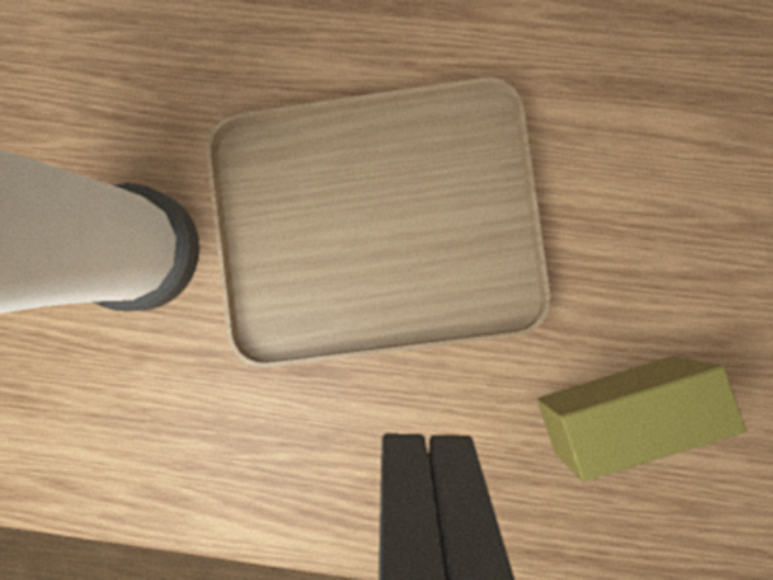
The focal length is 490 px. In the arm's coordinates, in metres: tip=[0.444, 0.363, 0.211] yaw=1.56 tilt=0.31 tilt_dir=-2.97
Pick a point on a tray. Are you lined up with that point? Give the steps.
Tray: pixel (378, 224)
Spot straight below the gripper: (415, 351)
Offset right in the image ≈ -0.029 m
Offset up in the image ≈ 0.090 m
Image right, in the arm's axes = (cos(yaw), sin(yaw)) = (cos(1.56), sin(1.56)) = (0.011, 1.000)
Image up, in the arm's axes = (-sin(yaw), cos(yaw)) = (-1.000, 0.011)
Move = offset right · image right + offset up · image up = -0.029 · (0.011, 1.000) + 0.090 · (-1.000, 0.011) = (-0.090, -0.028) m
New position = tip + move = (0.444, 0.363) + (-0.090, -0.028) = (0.354, 0.335) m
Length of the move = √((-0.090)² + (-0.028)²) = 0.094 m
Lined up (within 0.02 m)? 0.094 ≥ 0.02, so no
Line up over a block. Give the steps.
Block: pixel (640, 416)
Spot straight below the gripper: (415, 351)
Offset right in the image ≈ 0.129 m
Offset up in the image ≈ -0.027 m
Image right, in the arm's axes = (cos(yaw), sin(yaw)) = (cos(1.56), sin(1.56)) = (0.011, 1.000)
Image up, in the arm's axes = (-sin(yaw), cos(yaw)) = (-1.000, 0.011)
Move = offset right · image right + offset up · image up = 0.129 · (0.011, 1.000) + (-0.027) · (-1.000, 0.011) = (0.028, 0.129) m
New position = tip + move = (0.444, 0.363) + (0.028, 0.129) = (0.472, 0.492) m
Length of the move = √(0.028² + 0.129²) = 0.132 m
Lined up already (within 0.02 m)? 0.132 ≥ 0.02, so no
